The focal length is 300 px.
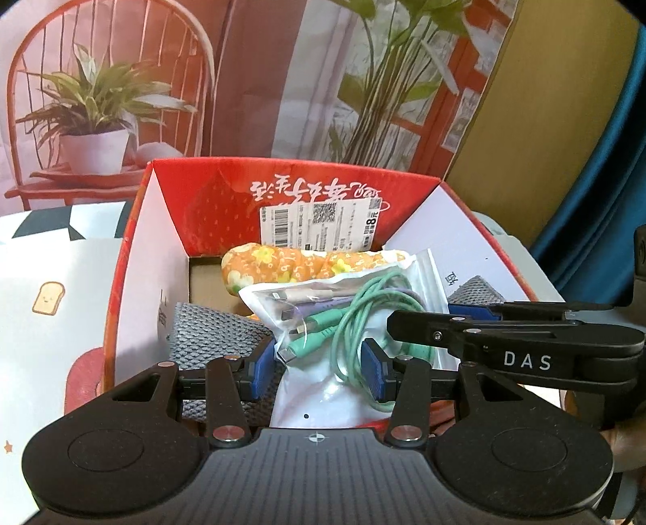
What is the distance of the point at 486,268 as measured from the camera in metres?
0.257

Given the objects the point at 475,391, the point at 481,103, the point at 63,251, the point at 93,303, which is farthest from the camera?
the point at 481,103

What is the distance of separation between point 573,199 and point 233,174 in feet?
2.290

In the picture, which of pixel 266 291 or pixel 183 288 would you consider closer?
pixel 266 291

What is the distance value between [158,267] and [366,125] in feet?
1.496

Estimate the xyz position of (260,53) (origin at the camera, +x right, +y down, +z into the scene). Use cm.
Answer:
(-8.9, -33.5, 37.0)

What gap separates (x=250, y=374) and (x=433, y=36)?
1.892 feet

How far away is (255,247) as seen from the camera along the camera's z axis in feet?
0.809

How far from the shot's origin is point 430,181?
0.315 meters

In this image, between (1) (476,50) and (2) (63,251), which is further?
(1) (476,50)

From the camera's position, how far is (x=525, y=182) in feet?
1.826

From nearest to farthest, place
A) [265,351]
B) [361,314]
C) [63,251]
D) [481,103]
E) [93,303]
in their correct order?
1. [265,351]
2. [361,314]
3. [93,303]
4. [63,251]
5. [481,103]

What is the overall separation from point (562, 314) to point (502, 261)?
0.370 ft

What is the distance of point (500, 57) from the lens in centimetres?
41.0

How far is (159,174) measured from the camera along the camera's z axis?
0.741ft

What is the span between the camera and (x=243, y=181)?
25.7 centimetres

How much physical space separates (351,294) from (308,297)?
0.026 m

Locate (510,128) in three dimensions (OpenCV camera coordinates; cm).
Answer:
(41.7, -31.1, 50.1)

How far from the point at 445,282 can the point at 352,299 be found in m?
0.164

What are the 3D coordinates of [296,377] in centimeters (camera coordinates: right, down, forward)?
(-1.1, 5.5, 15.1)

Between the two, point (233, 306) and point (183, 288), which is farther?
point (233, 306)

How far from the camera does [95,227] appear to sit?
32.0 cm

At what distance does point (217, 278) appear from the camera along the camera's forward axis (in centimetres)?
30.5
